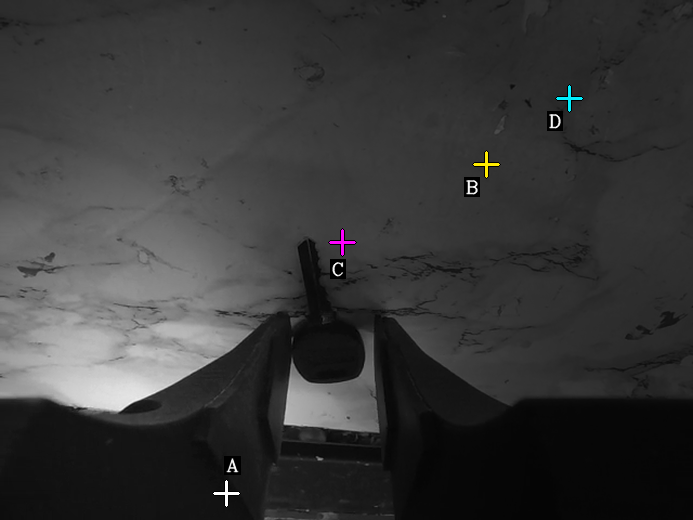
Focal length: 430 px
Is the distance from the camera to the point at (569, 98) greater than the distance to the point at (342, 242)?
no
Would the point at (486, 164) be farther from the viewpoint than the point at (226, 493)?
yes
